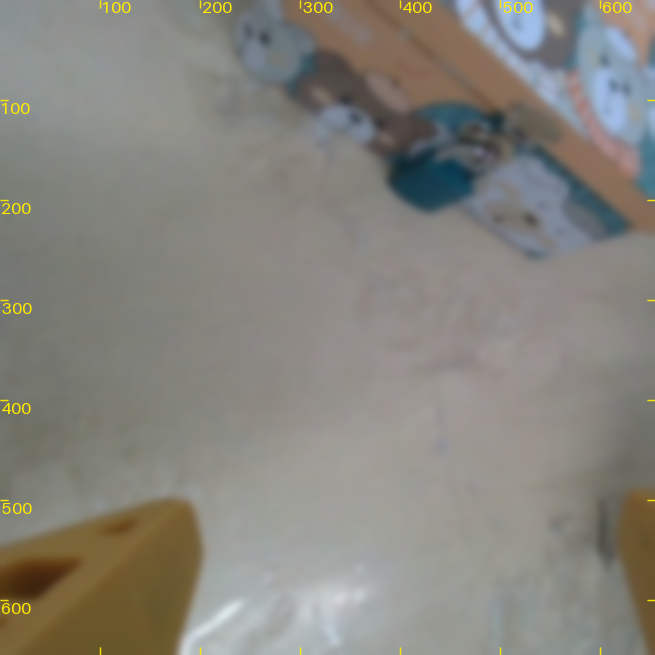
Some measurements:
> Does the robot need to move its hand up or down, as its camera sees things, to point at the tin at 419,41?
Up.
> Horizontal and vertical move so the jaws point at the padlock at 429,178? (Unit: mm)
Right by 7 millimetres, up by 34 millimetres.
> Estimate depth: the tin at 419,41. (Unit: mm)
153 millimetres.
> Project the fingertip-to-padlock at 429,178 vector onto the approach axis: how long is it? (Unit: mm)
137 millimetres.
